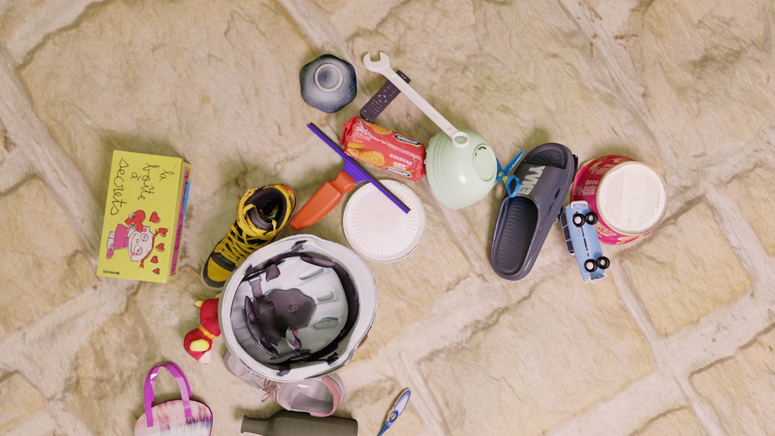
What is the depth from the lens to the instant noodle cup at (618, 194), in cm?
105.3
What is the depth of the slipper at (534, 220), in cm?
101.5
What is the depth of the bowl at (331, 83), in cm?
102.0
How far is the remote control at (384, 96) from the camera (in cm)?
101.7
